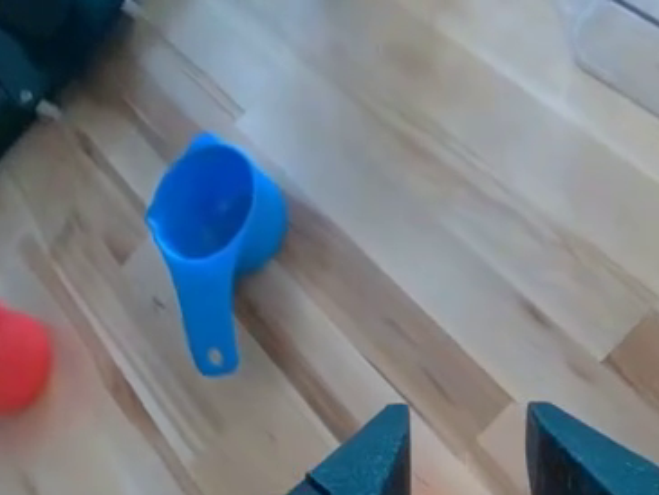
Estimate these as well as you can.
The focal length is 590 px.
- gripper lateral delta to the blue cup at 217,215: Left: 149 mm
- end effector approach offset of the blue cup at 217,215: 304 mm
